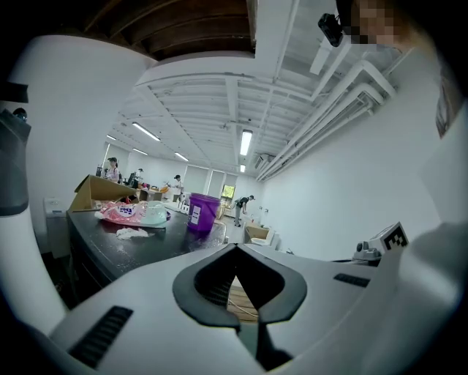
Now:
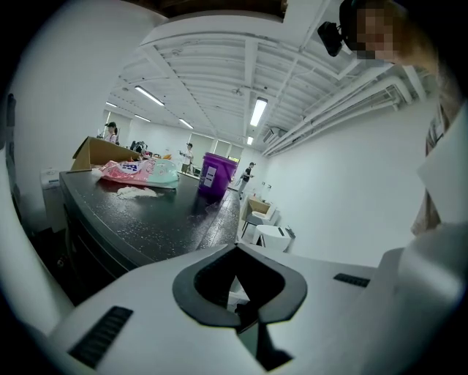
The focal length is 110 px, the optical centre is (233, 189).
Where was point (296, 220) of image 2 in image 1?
[295, 242]
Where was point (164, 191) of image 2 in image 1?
[155, 231]
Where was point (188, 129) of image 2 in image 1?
[184, 161]
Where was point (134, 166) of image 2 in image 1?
[130, 210]
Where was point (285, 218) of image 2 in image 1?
[285, 241]
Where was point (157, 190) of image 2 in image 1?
[149, 230]
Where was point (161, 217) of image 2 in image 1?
[151, 254]
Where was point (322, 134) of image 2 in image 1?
[308, 153]
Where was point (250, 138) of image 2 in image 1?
[242, 166]
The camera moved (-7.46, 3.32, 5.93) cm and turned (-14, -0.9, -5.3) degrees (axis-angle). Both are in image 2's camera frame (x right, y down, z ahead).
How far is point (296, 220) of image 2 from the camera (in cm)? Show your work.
Match in image 1: (295, 242)
Lens distortion: too large to triangulate
Depth ≈ 186.9 cm
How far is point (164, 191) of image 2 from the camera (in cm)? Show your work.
Match in image 1: (155, 231)
Lens distortion: too large to triangulate
Depth ≈ 31.6 cm
